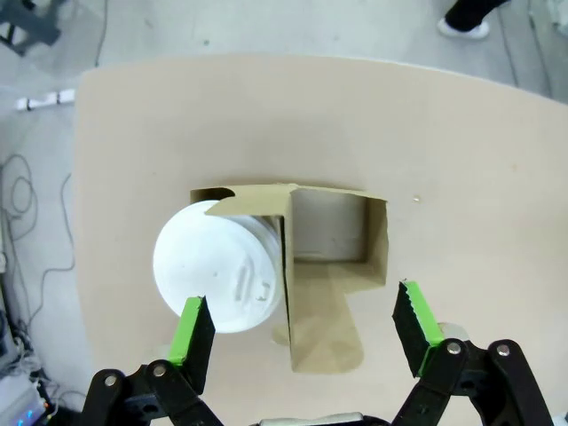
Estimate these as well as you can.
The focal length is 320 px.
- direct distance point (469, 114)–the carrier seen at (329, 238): 24.6 centimeters
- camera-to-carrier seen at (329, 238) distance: 37.7 centimeters
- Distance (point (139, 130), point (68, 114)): 126.9 centimeters
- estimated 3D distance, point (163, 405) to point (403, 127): 37.3 centimeters
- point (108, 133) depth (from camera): 37.2 centimeters
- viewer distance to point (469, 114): 35.5 centimeters
